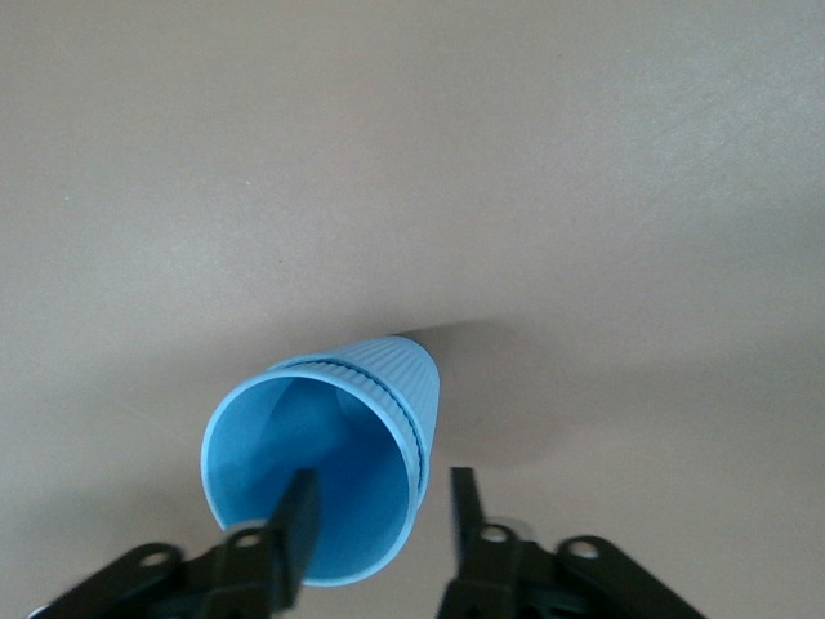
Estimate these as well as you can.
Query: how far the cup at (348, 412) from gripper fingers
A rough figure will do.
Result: 11cm
